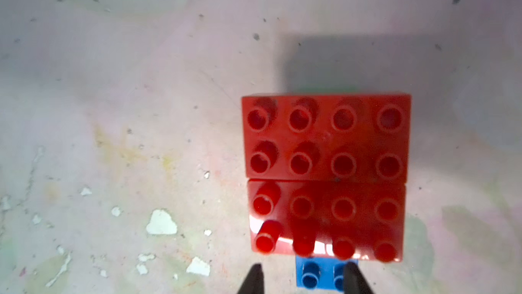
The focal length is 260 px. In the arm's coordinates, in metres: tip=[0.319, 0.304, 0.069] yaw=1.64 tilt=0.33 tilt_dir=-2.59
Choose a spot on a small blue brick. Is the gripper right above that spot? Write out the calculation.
Small blue brick: at (318, 271)
Going straight down, the gripper lands at: (303, 254)
Offset right in the picture: about 0.005 m
Offset up in the picture: about -0.015 m
Picture right, in the arm's axes = (cos(yaw), sin(yaw)) = (cos(1.64), sin(1.64)) = (-0.069, 0.998)
Picture up, in the arm's axes = (-sin(yaw), cos(yaw)) = (-0.998, -0.069)
Move = offset right * picture right + offset up * picture up = 0.005 * (-0.069, 0.998) + (-0.015) * (-0.998, -0.069) = (0.015, 0.006) m
Goal = tip + move = (0.319, 0.304) + (0.015, 0.006) = (0.334, 0.310) m
Length of the move = sqrt(0.015^2 + 0.006^2) = 0.016 m
Lined up (within 0.02 m)? 0.016 < 0.02, so yes
